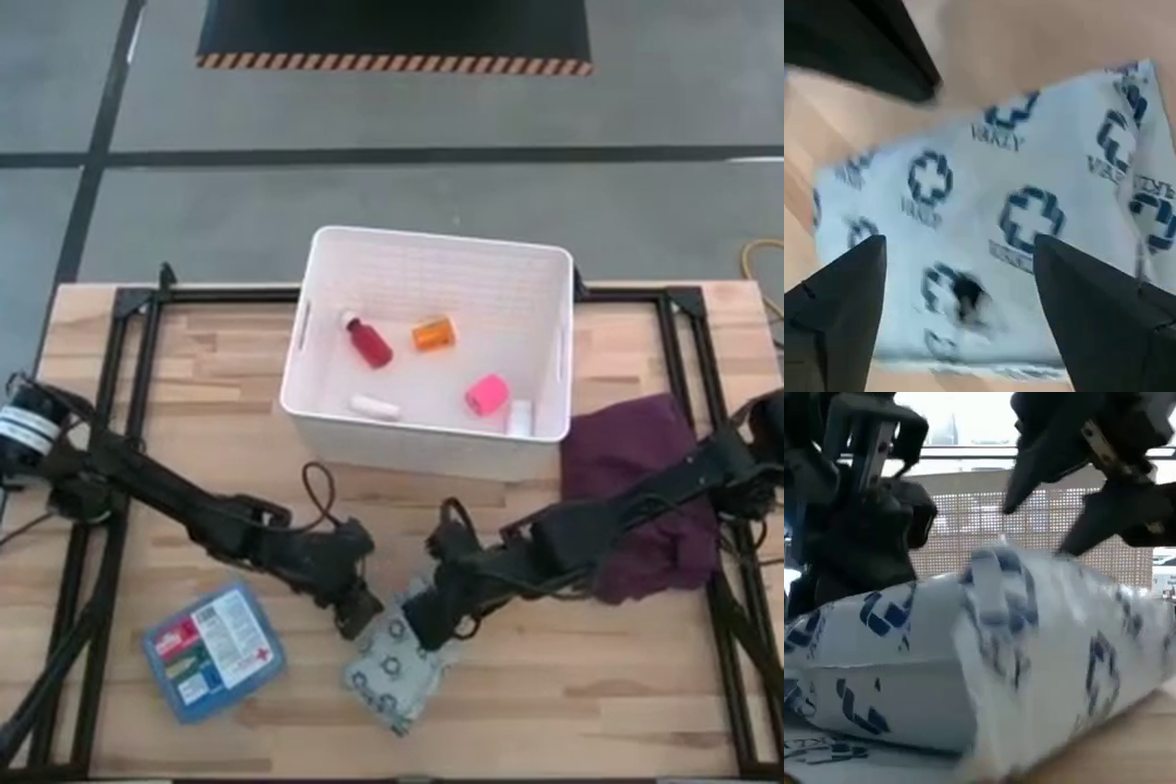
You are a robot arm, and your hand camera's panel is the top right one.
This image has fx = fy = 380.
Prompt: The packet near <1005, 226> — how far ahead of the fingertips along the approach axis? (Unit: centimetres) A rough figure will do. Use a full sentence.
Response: In the pointing direction, the distance still to close between the jaws and the packet near <1005, 226> is 6 cm.

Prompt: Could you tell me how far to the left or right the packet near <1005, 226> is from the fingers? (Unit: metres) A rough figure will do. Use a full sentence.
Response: Relative to the jaws, the side-to-side position of the packet near <1005, 226> is 0.02 m right.

